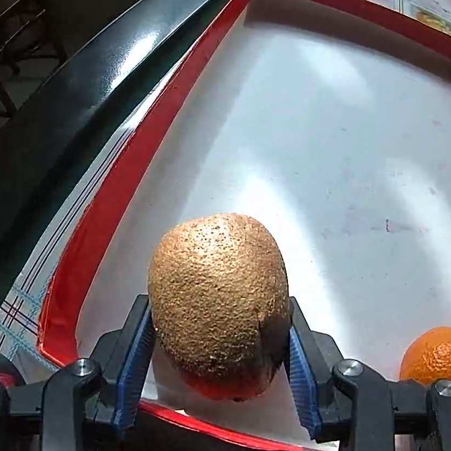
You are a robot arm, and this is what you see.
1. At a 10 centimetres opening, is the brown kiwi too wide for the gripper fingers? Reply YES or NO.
NO
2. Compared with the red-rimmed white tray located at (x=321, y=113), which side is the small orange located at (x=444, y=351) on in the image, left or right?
right
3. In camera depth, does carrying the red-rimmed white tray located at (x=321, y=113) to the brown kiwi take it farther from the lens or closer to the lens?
closer
